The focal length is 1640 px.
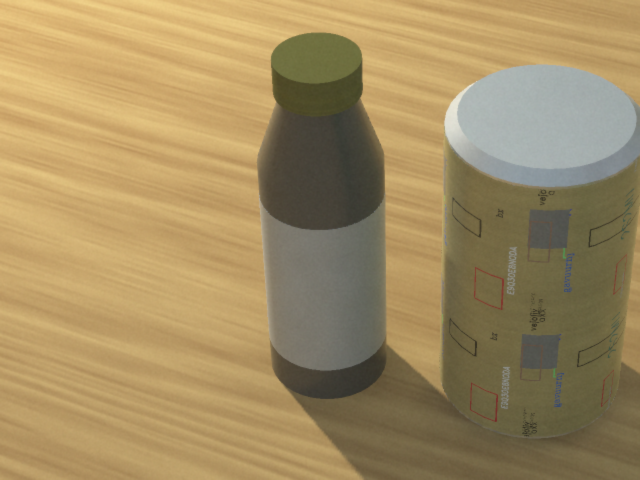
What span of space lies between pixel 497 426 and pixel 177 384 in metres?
0.122

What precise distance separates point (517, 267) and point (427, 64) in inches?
10.14

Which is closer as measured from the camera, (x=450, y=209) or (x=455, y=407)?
(x=450, y=209)

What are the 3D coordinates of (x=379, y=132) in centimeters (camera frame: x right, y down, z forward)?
(2.7, -4.8, 73.5)

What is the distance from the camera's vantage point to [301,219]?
0.554 metres

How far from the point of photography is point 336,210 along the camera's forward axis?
0.551 metres

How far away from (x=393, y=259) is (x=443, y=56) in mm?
150

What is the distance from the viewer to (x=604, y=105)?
21.12 inches

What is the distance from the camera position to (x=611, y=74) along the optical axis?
76.3 centimetres

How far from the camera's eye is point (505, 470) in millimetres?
579

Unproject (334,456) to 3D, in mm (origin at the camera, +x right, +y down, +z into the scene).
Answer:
(5, 77, 586)

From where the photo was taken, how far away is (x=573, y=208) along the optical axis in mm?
517

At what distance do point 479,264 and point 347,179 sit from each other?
52 mm

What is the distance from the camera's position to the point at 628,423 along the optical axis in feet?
1.949

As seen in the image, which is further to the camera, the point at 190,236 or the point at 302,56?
the point at 190,236

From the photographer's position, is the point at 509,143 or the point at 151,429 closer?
the point at 509,143

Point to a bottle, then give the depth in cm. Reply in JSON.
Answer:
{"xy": [323, 221], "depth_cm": 55.4}

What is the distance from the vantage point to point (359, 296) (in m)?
0.580
